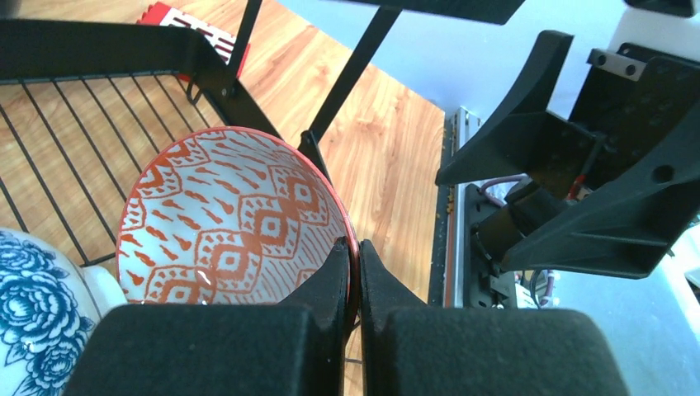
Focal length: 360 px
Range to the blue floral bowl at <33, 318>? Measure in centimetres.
11.1 centimetres
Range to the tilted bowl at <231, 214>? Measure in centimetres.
18.4 centimetres
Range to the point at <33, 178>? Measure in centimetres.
23.6 centimetres
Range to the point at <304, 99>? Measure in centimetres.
43.5 centimetres
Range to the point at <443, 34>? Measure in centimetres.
57.1 centimetres
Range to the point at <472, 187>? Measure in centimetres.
49.3 centimetres
